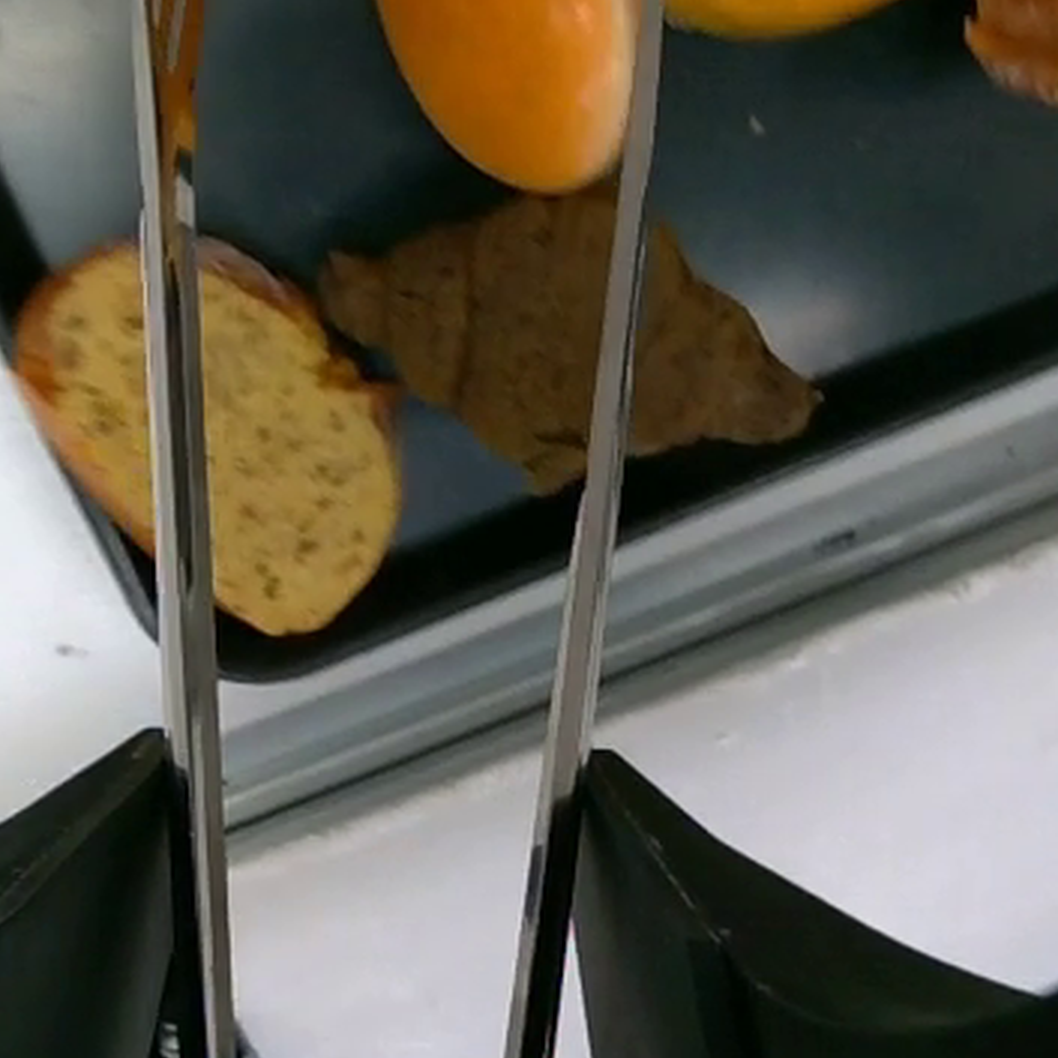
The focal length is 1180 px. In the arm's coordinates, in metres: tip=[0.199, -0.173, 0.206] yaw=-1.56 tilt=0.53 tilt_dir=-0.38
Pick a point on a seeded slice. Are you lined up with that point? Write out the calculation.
Seeded slice: at (223, 433)
Spot straight below the gripper: (260, 449)
Error right in the picture ≈ -0.009 m
Error up in the picture ≈ 0.005 m
Picture right, in the arm's axes = (cos(yaw), sin(yaw)) = (cos(-1.56), sin(-1.56)) = (0.011, -1.000)
Picture up, in the arm's axes = (-sin(yaw), cos(yaw)) = (1.000, 0.011)
Move = error right × picture right + error up × picture up = -0.009 × (0.011, -1.000) + 0.005 × (1.000, 0.011) = (0.005, 0.009) m
Target = tip + move = (0.199, -0.173) + (0.005, 0.009) = (0.204, -0.164) m
Distance to move = √(0.005² + 0.009²) = 0.010 m
Lined up (within 0.02 m)? 0.010 < 0.02, so yes
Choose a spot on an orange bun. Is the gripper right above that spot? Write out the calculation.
Orange bun: at (502, 25)
Spot straight below the gripper: (260, 449)
Error right in the picture ≈ 0.055 m
Error up in the picture ≈ 0.096 m
Picture right, in the arm's axes = (cos(yaw), sin(yaw)) = (cos(-1.56), sin(-1.56)) = (0.011, -1.000)
Picture up, in the arm's axes = (-sin(yaw), cos(yaw)) = (1.000, 0.011)
Move = error right × picture right + error up × picture up = 0.055 × (0.011, -1.000) + 0.096 × (1.000, 0.011) = (0.097, -0.054) m
Target = tip + move = (0.199, -0.173) + (0.097, -0.054) = (0.296, -0.227) m
Distance to move = √(0.097² + (-0.054)²) = 0.111 m
Lined up (within 0.02 m)? 0.111 ≥ 0.02, so no
